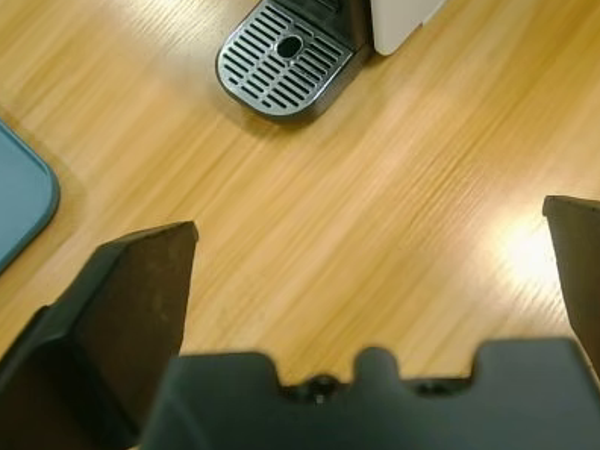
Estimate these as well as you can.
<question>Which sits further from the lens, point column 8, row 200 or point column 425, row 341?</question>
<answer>point column 8, row 200</answer>
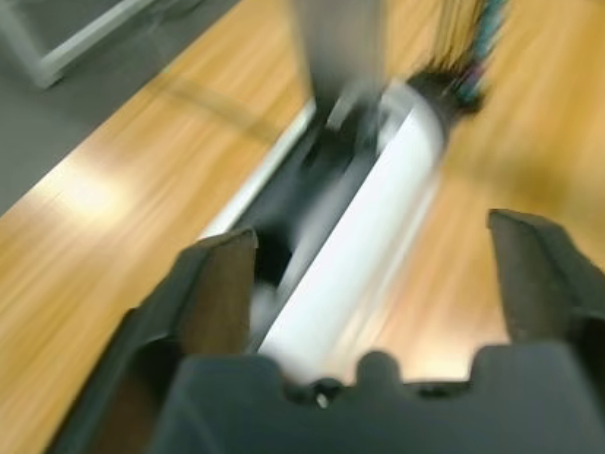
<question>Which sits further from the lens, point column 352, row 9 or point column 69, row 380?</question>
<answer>point column 69, row 380</answer>
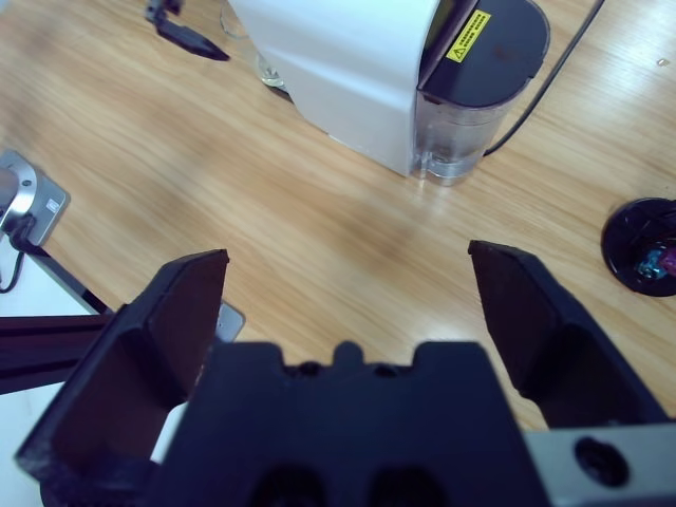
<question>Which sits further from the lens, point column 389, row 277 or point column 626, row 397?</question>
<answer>point column 389, row 277</answer>
